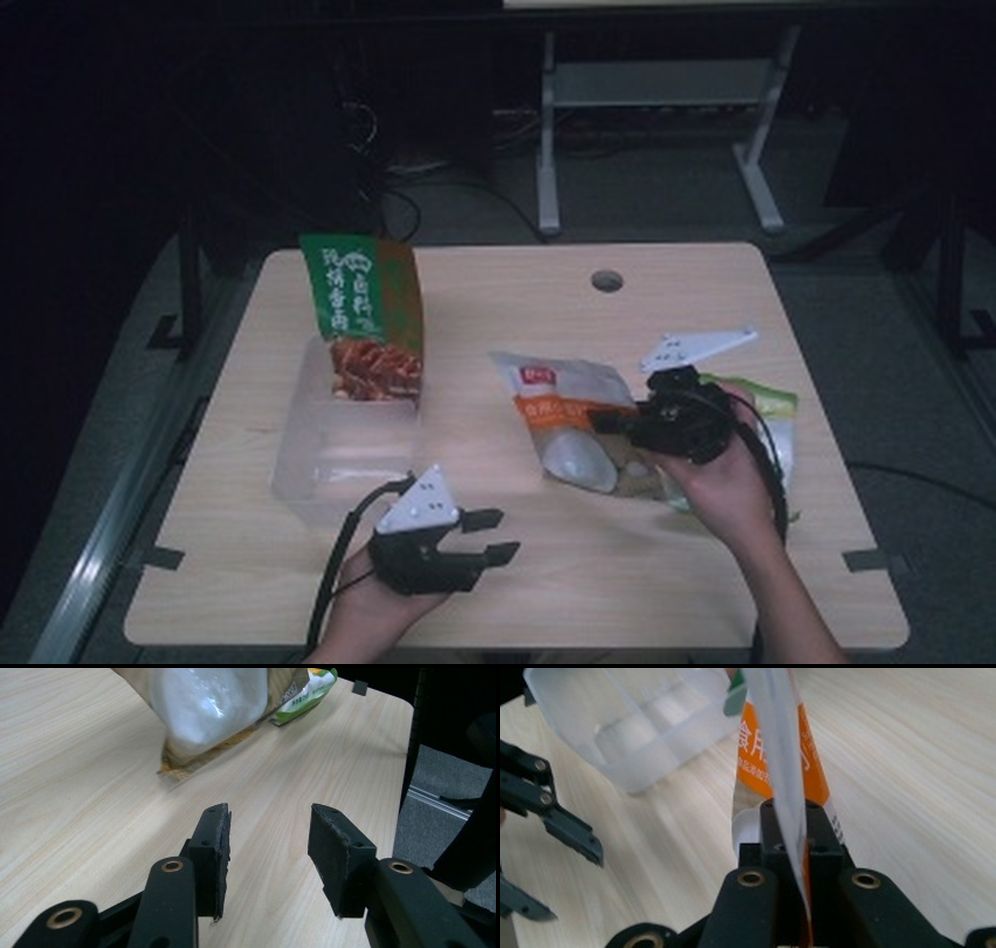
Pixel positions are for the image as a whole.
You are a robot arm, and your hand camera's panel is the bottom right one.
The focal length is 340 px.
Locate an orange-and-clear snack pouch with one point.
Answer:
(776, 737)

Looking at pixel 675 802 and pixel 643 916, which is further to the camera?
pixel 675 802

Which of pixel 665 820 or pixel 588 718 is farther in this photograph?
pixel 588 718

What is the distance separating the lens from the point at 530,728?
16.77 inches

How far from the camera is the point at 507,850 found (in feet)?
1.050

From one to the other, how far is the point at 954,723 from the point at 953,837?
0.385ft

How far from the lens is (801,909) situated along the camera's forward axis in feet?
0.259

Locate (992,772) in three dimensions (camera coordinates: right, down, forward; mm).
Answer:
(192, -28, 261)

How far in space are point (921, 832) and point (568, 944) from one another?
0.903 ft

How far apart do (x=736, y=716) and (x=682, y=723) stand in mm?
64

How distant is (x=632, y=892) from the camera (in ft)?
0.889

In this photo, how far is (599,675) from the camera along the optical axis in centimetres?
36.0

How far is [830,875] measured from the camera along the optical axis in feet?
0.249

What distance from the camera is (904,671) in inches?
13.72

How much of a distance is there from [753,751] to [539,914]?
13.8cm

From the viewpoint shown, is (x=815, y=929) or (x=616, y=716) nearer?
(x=815, y=929)

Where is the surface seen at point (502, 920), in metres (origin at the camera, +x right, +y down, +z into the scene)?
(-0.266, 0.122, 0.374)

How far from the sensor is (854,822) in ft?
0.866
